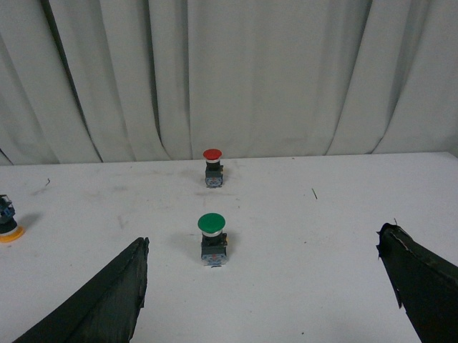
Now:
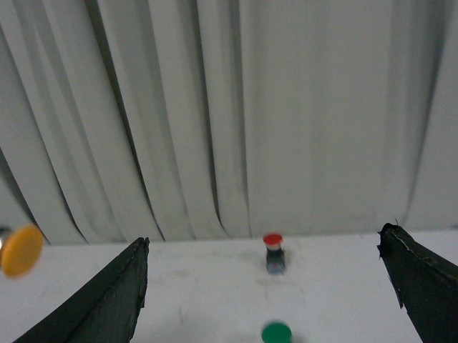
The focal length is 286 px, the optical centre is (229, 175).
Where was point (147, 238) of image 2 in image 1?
[83, 157]
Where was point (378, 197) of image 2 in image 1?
[310, 121]
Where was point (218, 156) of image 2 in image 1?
[160, 69]
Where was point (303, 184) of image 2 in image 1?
[244, 104]
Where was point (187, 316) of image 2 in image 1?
[127, 222]
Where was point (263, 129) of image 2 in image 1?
[208, 43]
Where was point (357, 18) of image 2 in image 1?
out of view
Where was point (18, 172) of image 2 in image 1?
out of view
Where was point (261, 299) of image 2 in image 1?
[199, 207]
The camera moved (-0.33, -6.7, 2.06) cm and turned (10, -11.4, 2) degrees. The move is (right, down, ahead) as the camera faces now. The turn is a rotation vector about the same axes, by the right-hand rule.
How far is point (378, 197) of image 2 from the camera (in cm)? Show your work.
In image 1: (310, 121)
Lens distortion: small
With the camera's turn undone = (310, 121) rotated by (-10, 11.4, -2) degrees = (373, 165)
Disparity in y = 165 - 197 = -32 px
Pixels from centre = 165 - 175 = -10 px
Depth = (focal length * move down - pixels from centre * move ahead) / disparity = (286 * (-6.7) - (-10) * 2.06) / (-32) = (-1916.2 - (-20.6)) / (-32) = -1895.6 / (-32) = 59.2 cm
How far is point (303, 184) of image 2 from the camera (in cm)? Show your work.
In image 1: (244, 104)
Lens distortion: small
With the camera's turn undone = (244, 104) rotated by (-10, 11.4, -2) degrees = (300, 153)
Disparity in y = 153 - 184 = -31 px
Pixels from centre = 153 - 175 = -22 px
Depth = (focal length * move down - pixels from centre * move ahead) / disparity = (286 * (-6.7) - (-22) * 2.06) / (-31) = (-1916.2 - (-45.32)) / (-31) = -1870.88 / (-31) = 60.4 cm
